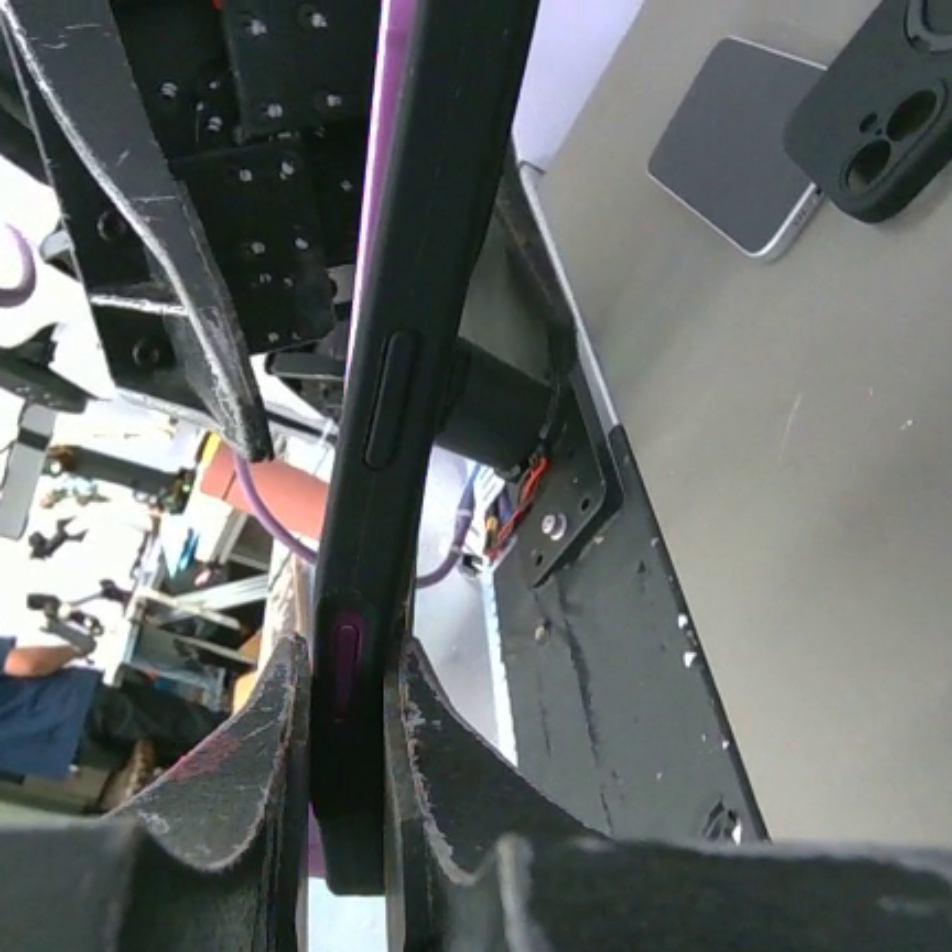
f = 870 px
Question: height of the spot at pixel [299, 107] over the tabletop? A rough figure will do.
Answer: It's 20 cm up.

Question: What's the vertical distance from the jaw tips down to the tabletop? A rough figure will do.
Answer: The tips are 16 cm up.

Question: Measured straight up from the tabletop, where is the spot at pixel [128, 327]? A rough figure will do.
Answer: Its height is 22 cm.

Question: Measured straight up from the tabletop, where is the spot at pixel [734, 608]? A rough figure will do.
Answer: Its height is 0 cm.

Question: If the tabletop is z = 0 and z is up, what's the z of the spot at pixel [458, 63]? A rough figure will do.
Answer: Its height is 19 cm.

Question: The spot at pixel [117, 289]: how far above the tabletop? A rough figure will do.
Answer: It's 22 cm up.

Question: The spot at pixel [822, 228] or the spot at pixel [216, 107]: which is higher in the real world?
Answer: The spot at pixel [216, 107] is higher.

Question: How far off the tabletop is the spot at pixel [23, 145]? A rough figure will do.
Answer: Its height is 27 cm.

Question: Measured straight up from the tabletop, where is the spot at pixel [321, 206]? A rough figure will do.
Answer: Its height is 19 cm.

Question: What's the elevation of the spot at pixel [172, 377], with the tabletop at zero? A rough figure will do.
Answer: Its height is 21 cm.

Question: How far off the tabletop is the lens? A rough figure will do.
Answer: The camera is at 21 cm.

